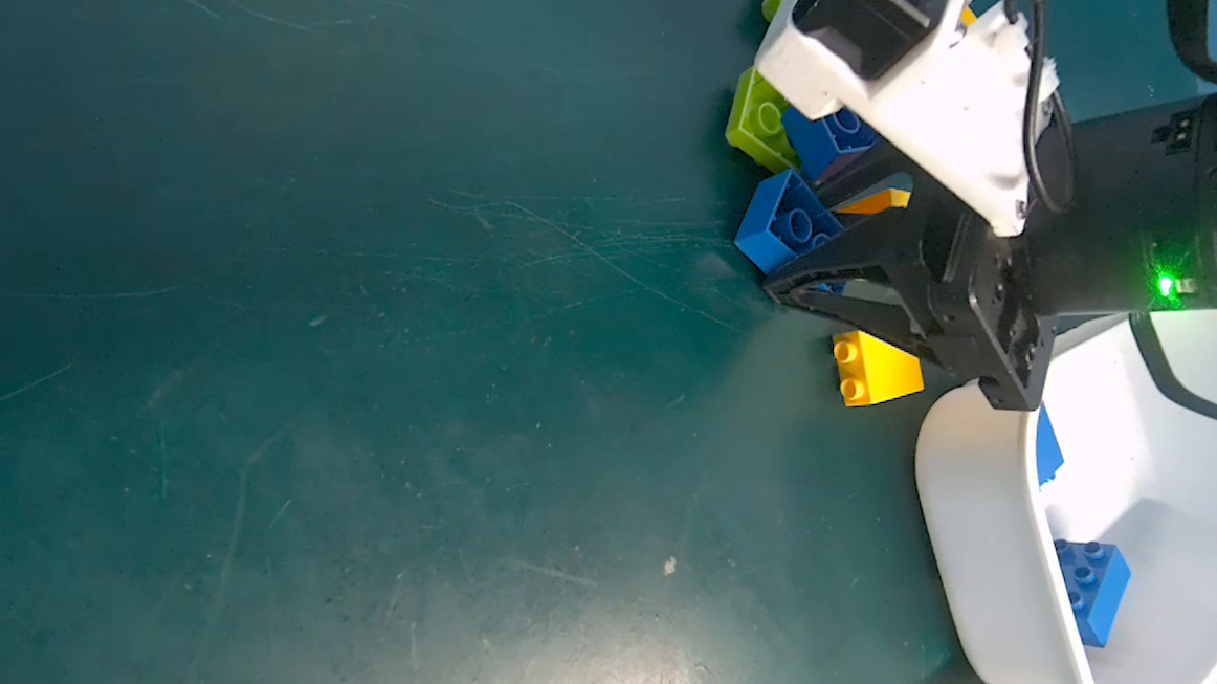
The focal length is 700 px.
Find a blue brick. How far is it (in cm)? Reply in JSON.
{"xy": [783, 226], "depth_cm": 29.0}
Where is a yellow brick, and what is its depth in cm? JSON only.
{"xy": [875, 370], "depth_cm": 31.2}
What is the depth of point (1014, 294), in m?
0.217
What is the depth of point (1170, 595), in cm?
38.8
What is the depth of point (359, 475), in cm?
21.1
